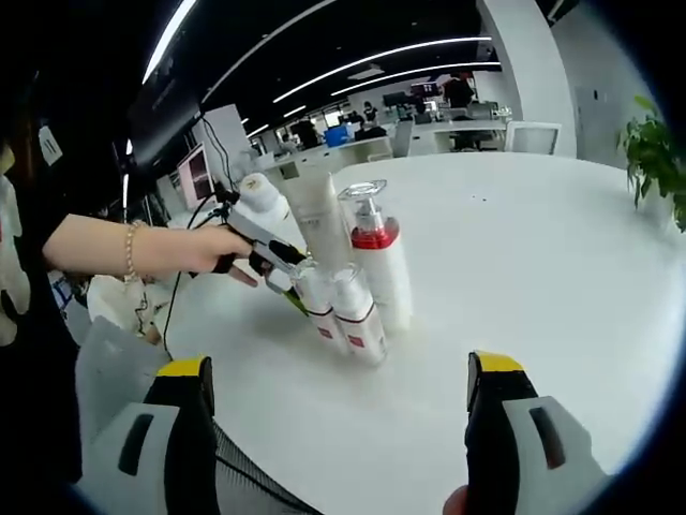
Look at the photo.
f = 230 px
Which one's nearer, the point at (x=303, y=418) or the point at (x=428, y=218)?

The point at (x=303, y=418).

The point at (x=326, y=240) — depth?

Around 218 mm.

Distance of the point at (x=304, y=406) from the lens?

Around 201 mm.

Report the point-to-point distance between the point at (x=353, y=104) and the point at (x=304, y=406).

Around 5625 mm.

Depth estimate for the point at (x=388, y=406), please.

Around 177 mm.

